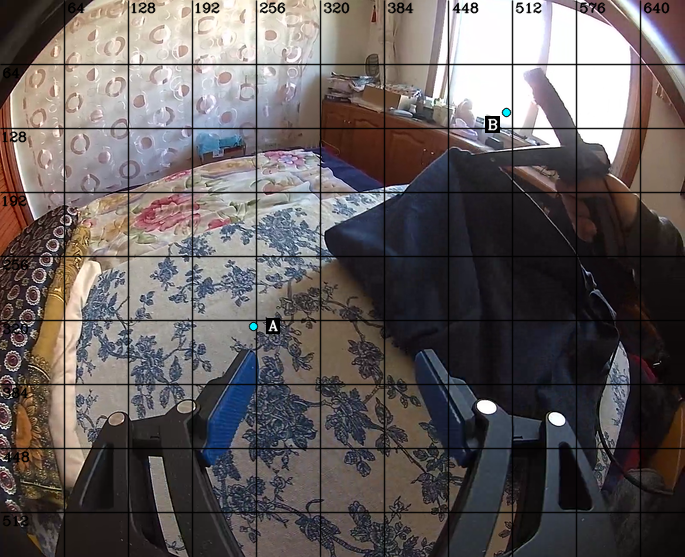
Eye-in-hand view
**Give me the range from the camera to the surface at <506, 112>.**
I'd estimate 45.0 inches.

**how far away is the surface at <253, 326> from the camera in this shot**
7.5 inches, roughly.

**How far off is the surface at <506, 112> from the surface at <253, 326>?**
About 74.6 inches, straight-line.

